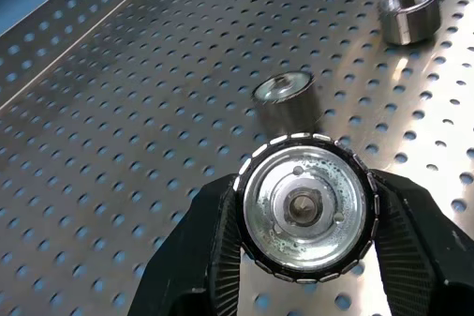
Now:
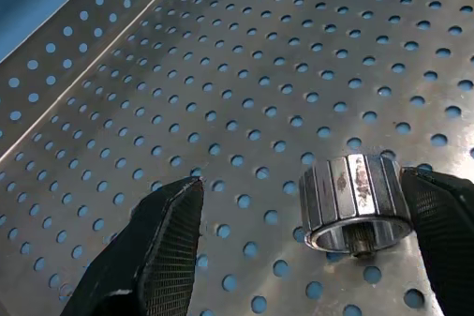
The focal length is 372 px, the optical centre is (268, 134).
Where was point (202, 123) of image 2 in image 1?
[113, 136]
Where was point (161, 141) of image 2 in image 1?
[78, 151]
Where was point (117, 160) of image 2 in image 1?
[39, 169]
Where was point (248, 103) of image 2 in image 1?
[151, 119]
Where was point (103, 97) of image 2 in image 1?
[27, 117]
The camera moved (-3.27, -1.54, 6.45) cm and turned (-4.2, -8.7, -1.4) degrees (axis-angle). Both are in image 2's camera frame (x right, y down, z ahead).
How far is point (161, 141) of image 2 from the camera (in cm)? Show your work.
In image 1: (78, 151)
Lens distortion: small
Corrected for the turn = (78, 151) rotated by (4.2, 8.7, 1.4) degrees = (145, 120)
Shift in y = 120 − 141 = -21 px
Pixels from centre = 120 − 134 = -14 px
Depth = (focal length × move down − pixels from centre × move ahead) / shift = (372 × (-1.54) − (-14) × 6.45) / (-21) = (-572.88 − (-90.3)) / (-21) = -482.58 / (-21) = 23.0 cm
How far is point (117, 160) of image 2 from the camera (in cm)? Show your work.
In image 1: (39, 169)
Lens distortion: small
Corrected for the turn = (39, 169) rotated by (4.2, 8.7, 1.4) degrees = (111, 135)
Shift in y = 135 − 160 = -25 px
Pixels from centre = 135 − 134 = 1 px
Depth = (focal length × move down − pixels from centre × move ahead) / shift = (372 × (-1.54) − 1 × 6.45) / (-25) = (-572.88 − 6.45) / (-25) = -579.33 / (-25) = 23.2 cm
